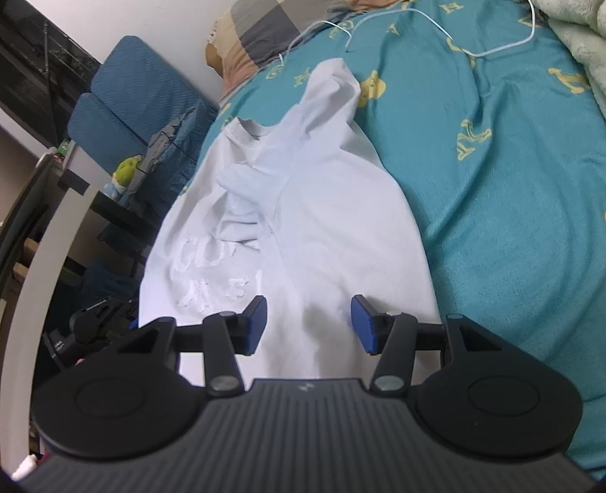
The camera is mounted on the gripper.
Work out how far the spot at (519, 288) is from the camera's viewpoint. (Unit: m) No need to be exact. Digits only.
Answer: 0.14
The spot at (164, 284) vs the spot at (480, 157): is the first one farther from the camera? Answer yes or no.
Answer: Yes
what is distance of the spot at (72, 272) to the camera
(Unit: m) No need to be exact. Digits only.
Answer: 1.05
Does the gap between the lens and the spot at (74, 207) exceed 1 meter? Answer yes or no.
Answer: No
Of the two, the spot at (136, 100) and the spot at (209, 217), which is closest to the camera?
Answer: spot at (209, 217)
